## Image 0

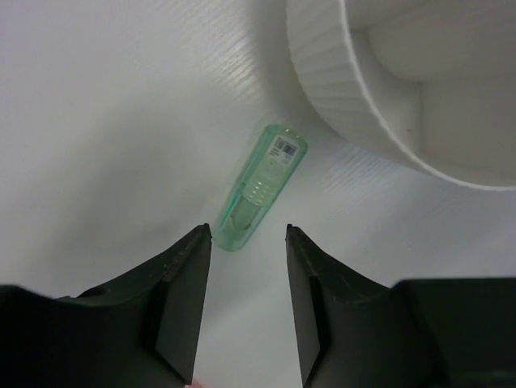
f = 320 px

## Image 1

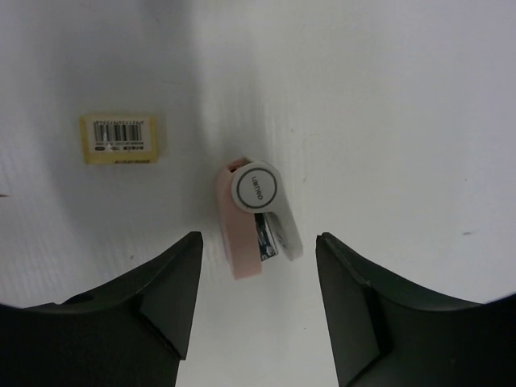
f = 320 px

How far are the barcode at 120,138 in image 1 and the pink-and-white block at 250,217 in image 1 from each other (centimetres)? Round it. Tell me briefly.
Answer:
Straight line: 7 centimeters.
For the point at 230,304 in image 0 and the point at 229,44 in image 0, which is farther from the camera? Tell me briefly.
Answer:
The point at 230,304 in image 0 sits farther back.
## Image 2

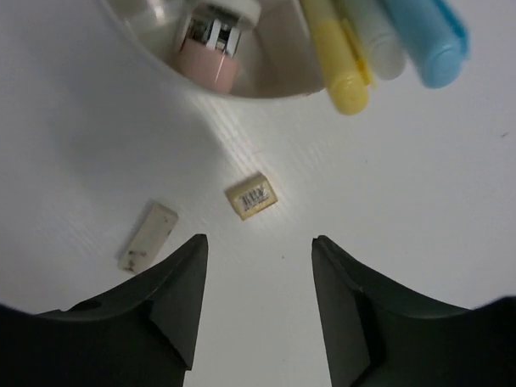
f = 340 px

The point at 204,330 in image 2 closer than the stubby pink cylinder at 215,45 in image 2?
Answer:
no
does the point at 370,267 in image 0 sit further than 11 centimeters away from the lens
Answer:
yes
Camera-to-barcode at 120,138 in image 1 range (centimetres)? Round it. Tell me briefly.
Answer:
15 centimeters from the camera.
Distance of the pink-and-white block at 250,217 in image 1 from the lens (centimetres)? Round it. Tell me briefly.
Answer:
It's about 16 centimeters away.
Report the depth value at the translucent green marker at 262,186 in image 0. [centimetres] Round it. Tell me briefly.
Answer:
Looks like 19 centimeters.
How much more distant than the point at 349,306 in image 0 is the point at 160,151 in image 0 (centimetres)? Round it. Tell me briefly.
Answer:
It's 14 centimeters farther away.
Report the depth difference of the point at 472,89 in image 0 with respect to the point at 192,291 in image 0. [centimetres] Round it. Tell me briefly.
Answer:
The point at 472,89 in image 0 sits 2 centimeters further back.
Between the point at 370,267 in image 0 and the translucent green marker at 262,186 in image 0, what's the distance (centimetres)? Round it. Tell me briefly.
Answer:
About 11 centimeters apart.
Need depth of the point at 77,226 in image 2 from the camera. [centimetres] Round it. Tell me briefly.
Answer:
Maybe 24 centimeters.
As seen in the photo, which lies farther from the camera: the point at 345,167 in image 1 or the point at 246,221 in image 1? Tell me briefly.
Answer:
Looks like the point at 345,167 in image 1.
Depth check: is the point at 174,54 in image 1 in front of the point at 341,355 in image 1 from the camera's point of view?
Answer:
no
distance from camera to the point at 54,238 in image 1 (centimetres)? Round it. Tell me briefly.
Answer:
Looks like 16 centimeters.
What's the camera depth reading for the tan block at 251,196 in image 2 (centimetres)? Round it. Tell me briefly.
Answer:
It's roughly 25 centimeters from the lens.
